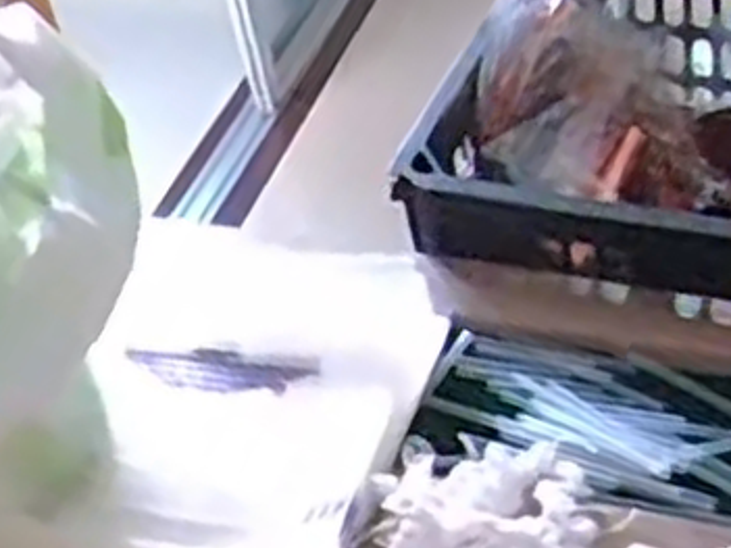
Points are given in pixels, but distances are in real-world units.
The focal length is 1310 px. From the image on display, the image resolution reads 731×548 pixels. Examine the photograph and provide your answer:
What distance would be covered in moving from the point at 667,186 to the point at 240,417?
359mm

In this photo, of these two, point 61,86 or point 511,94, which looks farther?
point 511,94

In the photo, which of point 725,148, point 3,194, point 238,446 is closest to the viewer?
point 238,446

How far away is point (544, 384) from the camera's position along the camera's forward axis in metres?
0.687

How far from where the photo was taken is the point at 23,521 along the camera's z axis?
65.4cm

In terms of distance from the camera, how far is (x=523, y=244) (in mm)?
766

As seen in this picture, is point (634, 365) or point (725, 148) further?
point (725, 148)

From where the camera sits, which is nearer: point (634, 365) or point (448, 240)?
point (634, 365)

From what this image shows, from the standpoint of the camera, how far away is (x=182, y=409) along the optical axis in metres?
0.706

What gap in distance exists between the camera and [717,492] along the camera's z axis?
62.7 cm

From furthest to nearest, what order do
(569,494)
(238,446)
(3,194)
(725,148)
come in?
(725,148)
(3,194)
(238,446)
(569,494)

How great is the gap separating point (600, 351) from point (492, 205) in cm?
11.2

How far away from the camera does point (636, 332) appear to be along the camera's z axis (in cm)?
70.9

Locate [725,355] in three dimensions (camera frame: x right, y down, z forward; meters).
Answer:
(0.189, 0.043, 0.682)

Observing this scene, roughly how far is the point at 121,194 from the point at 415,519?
0.228 m

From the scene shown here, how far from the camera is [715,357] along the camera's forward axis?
684 millimetres

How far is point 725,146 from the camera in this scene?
0.881 meters

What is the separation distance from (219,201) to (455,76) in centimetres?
188.4

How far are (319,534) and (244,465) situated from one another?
88 millimetres

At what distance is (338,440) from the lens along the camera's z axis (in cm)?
66.4

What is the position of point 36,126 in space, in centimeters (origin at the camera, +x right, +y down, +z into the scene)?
(-17.7, -8.0, 71.3)

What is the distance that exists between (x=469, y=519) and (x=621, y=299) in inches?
7.51

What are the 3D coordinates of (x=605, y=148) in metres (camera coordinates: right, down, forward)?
(0.164, -0.085, 0.884)
